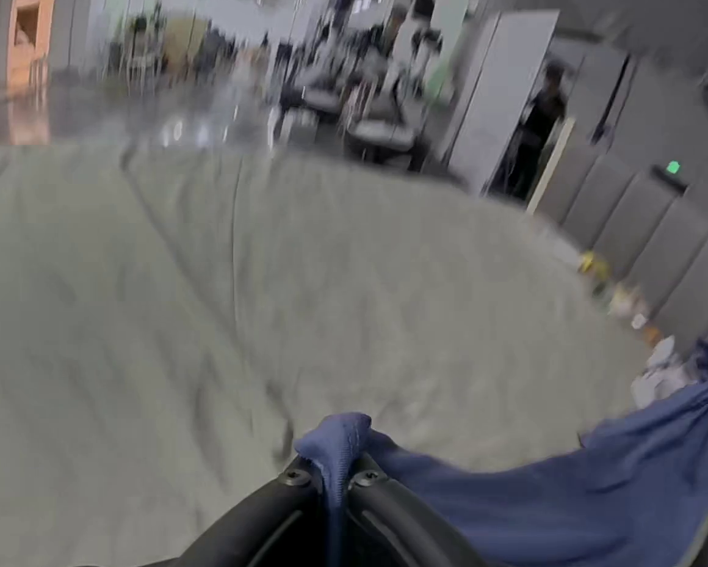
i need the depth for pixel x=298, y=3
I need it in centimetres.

The depth is 501.5 cm.

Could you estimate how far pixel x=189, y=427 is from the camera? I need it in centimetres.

Roughly 25.2 cm.

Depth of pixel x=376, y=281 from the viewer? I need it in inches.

I'd estimate 20.5 in.

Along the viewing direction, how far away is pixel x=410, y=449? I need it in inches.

That's 12.0 in.

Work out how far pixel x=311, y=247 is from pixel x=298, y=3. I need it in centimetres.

Around 684.6 cm.

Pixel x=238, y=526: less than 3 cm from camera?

Nope

